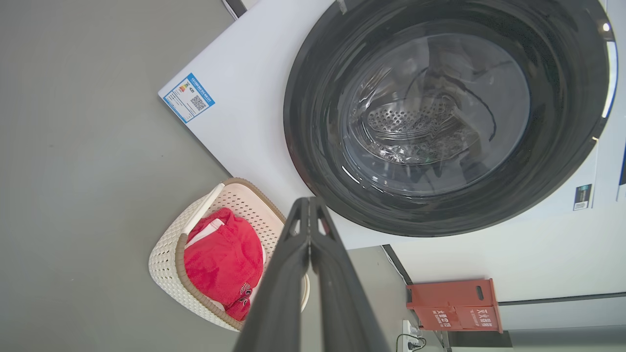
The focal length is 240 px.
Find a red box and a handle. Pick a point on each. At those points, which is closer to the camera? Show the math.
Red box: at (455, 306), depth ~ 160.2 cm
Handle: at (213, 194), depth ~ 40.6 cm
Comparison: 40.6 < 160.2
Closer to the camera: handle
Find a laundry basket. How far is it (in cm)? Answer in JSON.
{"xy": [235, 194], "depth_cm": 52.4}
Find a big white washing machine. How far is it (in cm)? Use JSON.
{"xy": [424, 110], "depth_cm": 43.1}
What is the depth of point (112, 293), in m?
0.384
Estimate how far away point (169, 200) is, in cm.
50.7
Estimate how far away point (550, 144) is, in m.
0.359
